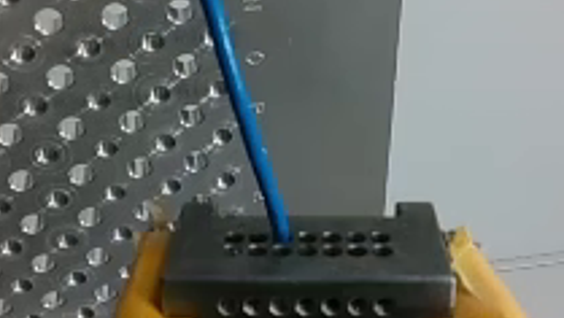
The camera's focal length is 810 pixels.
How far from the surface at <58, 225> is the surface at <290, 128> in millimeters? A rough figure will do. Approx. 91 mm.
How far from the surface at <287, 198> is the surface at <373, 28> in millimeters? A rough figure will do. Approx. 75 mm.
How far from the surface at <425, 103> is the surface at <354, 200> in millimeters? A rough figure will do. Approx. 822 mm.
